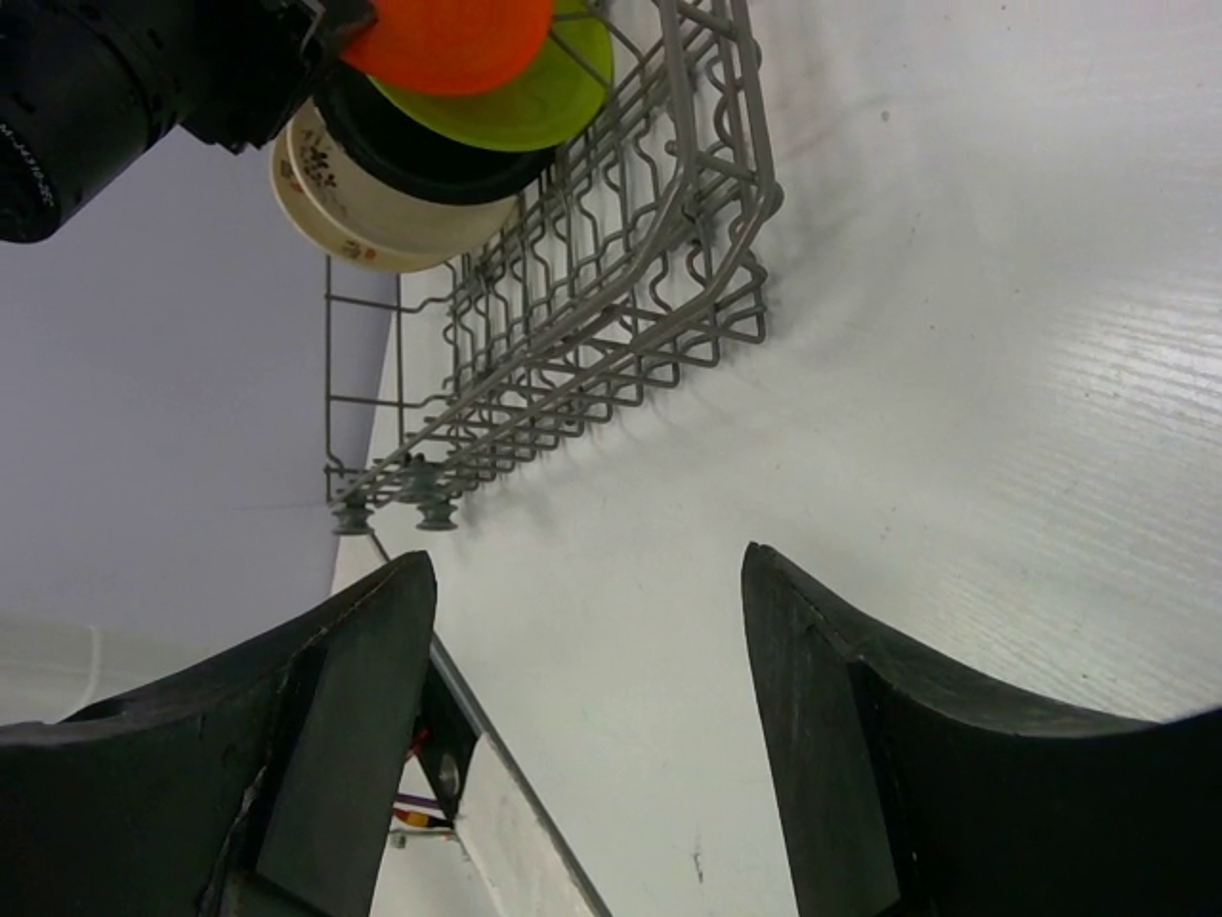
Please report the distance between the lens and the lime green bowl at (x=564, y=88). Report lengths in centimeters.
Its depth is about 40.5 cm.
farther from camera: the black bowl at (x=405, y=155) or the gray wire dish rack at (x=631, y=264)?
I'd go with the black bowl.
